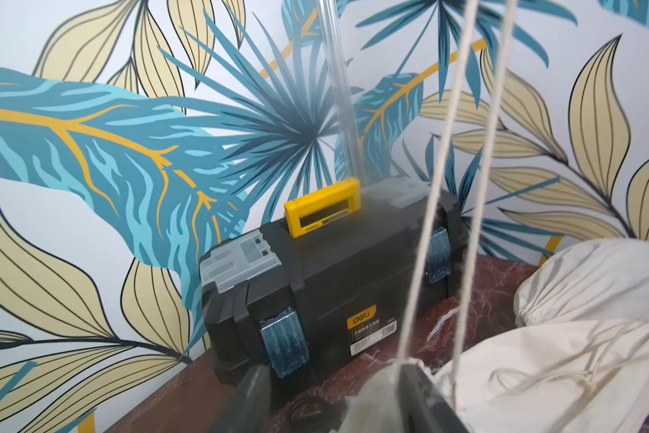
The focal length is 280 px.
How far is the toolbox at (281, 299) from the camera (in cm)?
36.7
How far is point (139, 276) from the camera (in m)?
0.442
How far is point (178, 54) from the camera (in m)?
0.455
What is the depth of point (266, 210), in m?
0.609
